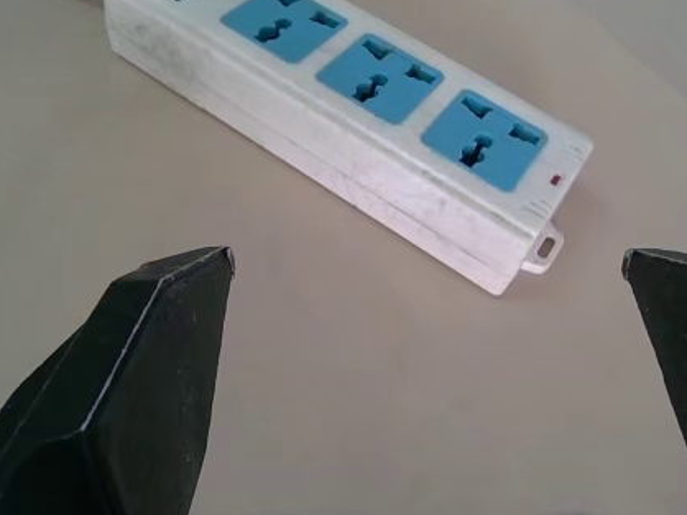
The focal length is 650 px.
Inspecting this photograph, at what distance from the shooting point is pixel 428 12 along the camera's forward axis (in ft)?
1.02

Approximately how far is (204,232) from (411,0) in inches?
6.63

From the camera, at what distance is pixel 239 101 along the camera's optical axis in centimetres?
23.6

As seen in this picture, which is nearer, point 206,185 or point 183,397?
point 183,397

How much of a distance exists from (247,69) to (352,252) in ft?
0.24

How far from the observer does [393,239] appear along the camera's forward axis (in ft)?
0.79

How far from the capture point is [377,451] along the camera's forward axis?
194 mm

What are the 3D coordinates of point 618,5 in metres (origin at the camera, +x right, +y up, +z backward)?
(0.156, 0.142, -0.348)

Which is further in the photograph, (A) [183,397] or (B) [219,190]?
(B) [219,190]

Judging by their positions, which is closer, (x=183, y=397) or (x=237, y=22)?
(x=183, y=397)

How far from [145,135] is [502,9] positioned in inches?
7.67

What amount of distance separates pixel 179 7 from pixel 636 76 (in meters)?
0.23

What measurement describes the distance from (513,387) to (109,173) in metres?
0.16

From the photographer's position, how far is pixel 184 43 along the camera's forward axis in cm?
23.0

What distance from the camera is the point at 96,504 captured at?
0.06 metres

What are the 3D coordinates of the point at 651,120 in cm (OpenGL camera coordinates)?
(14.8, 6.5, -29.9)

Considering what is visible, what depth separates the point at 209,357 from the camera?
0.309ft

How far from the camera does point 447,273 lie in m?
0.23

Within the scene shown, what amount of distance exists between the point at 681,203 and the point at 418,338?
143 millimetres

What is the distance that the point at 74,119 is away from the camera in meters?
0.25

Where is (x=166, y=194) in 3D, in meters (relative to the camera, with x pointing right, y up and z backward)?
(-0.063, 0.023, -0.235)
